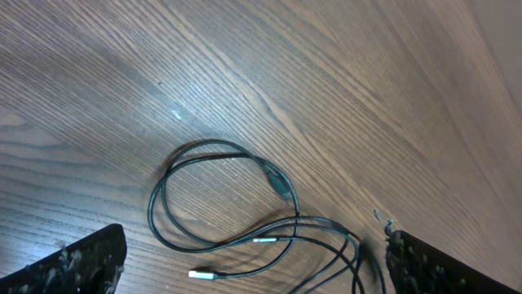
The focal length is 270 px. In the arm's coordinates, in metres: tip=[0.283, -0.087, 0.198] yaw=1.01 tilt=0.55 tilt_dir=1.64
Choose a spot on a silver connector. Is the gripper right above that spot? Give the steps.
Silver connector: pixel (198, 274)
Going straight down, the gripper lands at: (172, 153)
Error right in the picture ≈ 0.024 m
Error up in the picture ≈ -0.145 m
Picture right, in the arm's axes = (cos(yaw), sin(yaw)) = (cos(1.01), sin(1.01)) = (0.532, 0.847)
Picture up, in the arm's axes = (-sin(yaw), cos(yaw)) = (-0.847, 0.532)
Move = error right × picture right + error up × picture up = 0.024 × (0.532, 0.847) + (-0.145) × (-0.847, 0.532) = (0.136, -0.057) m
Goal = tip + move = (0.283, -0.087) + (0.136, -0.057) = (0.419, -0.144) m
Length of the move = √(0.136² + (-0.057)²) = 0.147 m
Lined up (within 0.02 m)? 0.147 ≥ 0.02, so no
